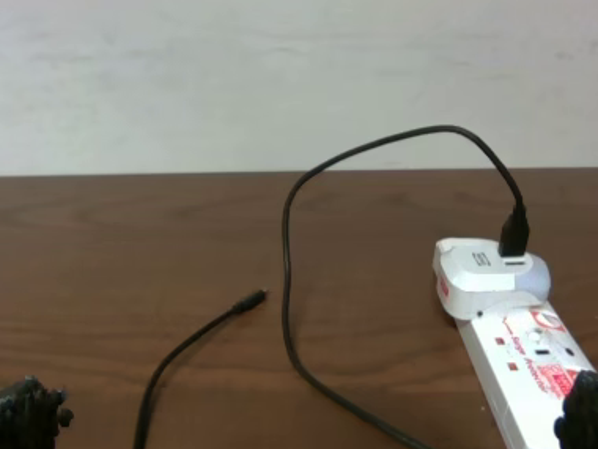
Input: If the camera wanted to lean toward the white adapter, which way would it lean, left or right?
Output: Right
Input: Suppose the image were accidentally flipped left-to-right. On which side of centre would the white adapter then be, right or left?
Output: Left
